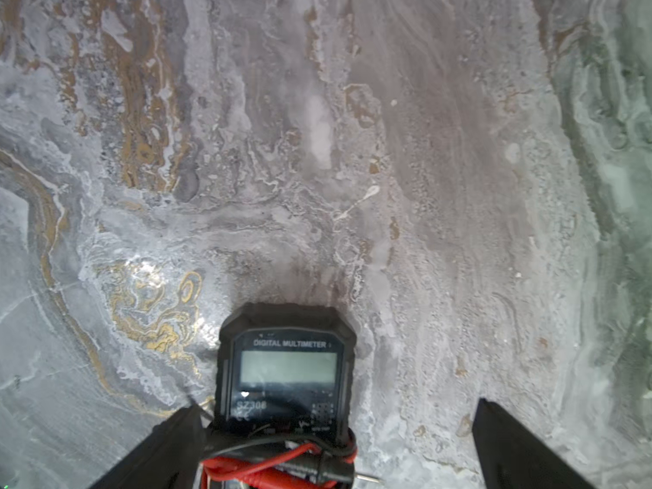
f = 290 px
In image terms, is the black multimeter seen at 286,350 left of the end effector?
yes
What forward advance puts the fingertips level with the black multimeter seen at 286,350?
Close to 1.6 in.
